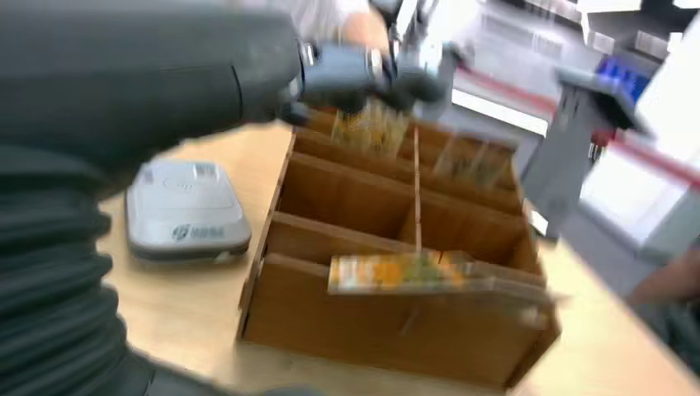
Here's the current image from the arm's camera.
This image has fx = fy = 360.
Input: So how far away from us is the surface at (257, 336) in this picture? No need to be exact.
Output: Approximately 8 inches.
